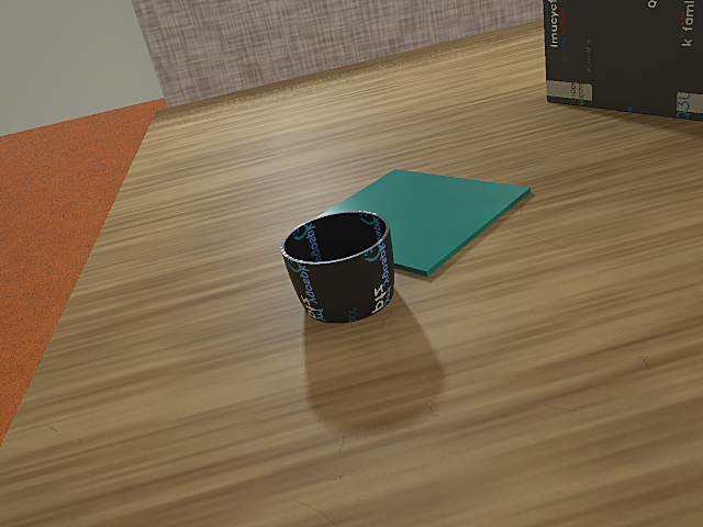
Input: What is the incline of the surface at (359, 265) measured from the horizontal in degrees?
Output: 89 deg
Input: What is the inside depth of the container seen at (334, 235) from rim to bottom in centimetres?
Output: 2.2 cm
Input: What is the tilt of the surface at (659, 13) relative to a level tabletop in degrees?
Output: 90 deg
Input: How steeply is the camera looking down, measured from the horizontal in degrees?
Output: 28 deg
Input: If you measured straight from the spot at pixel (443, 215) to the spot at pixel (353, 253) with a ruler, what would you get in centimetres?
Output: 5.1 cm
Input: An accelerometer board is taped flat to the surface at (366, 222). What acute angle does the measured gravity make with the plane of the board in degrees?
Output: 1 deg
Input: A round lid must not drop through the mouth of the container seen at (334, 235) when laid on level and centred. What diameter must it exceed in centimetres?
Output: 3.7 cm
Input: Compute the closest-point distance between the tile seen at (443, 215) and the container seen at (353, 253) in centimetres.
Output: 0.6 cm
